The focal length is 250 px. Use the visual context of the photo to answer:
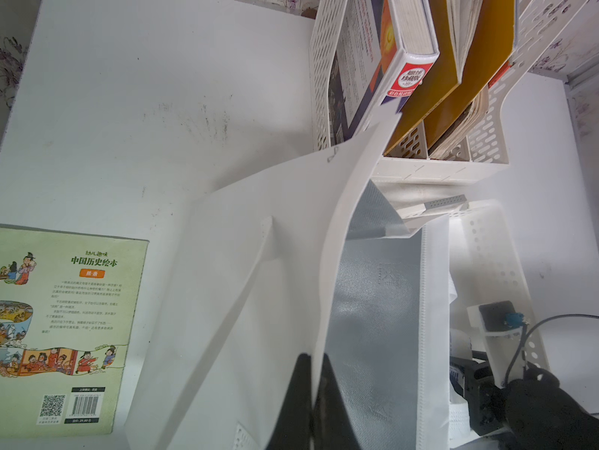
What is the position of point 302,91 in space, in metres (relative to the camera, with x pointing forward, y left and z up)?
(0.469, -0.007, 0.233)

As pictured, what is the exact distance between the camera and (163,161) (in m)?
0.405

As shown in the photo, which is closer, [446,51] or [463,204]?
[446,51]

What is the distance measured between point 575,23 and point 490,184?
0.401 meters

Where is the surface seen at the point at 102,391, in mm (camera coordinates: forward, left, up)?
(339, 251, -199)

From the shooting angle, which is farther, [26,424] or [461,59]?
[26,424]

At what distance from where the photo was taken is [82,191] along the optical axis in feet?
1.247

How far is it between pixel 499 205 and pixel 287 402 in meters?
0.510

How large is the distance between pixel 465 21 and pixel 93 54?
531 mm

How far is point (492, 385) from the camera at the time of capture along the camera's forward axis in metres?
0.289

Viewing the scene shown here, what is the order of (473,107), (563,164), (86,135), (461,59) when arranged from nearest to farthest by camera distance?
(461,59), (473,107), (86,135), (563,164)

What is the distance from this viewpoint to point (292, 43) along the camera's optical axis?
48.5 centimetres

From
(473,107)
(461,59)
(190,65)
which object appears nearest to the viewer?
(461,59)

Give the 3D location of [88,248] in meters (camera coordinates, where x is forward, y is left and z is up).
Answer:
(0.366, 0.291, -0.031)

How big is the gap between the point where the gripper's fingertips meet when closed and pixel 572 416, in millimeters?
269

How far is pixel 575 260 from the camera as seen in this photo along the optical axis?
50.7 cm

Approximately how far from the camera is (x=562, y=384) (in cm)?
45.0

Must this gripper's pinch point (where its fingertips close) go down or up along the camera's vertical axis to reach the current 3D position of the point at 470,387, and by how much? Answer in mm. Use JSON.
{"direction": "down", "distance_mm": 133}

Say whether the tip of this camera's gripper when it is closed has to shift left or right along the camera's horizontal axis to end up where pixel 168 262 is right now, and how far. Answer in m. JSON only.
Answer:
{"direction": "left", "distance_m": 0.196}

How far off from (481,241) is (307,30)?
0.508 m

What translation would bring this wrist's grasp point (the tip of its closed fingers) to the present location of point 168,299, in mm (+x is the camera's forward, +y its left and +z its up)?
(257, 181, -44)

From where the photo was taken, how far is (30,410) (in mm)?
325

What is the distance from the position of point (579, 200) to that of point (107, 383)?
94.3cm

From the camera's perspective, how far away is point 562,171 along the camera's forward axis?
21.55 inches

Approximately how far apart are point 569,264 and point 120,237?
33.13 inches

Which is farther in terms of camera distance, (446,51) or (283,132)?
(283,132)

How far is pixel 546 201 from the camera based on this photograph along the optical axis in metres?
0.523
